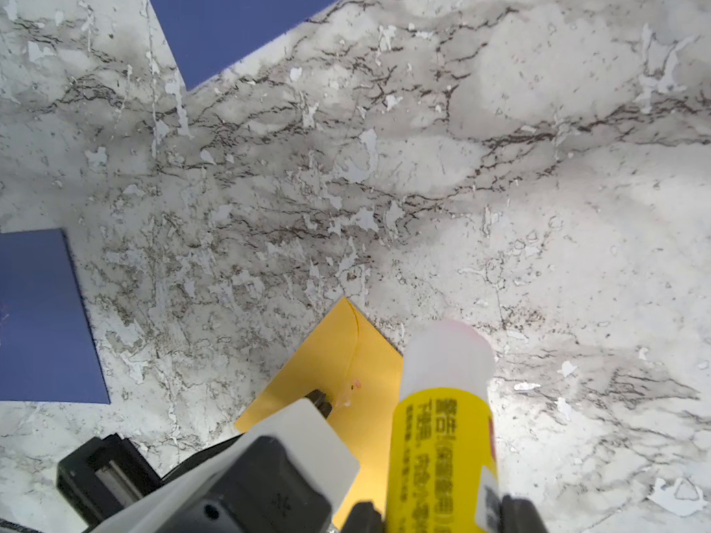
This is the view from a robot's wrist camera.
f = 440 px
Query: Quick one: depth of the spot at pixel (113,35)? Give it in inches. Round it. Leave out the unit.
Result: 10
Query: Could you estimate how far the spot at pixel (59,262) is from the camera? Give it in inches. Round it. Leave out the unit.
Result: 12
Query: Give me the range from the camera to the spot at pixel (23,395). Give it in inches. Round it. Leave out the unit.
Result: 14
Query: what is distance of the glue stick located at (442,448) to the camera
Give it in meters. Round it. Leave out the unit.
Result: 0.08
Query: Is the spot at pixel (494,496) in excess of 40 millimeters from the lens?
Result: yes
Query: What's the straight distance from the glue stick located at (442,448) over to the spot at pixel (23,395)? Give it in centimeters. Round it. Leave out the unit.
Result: 37
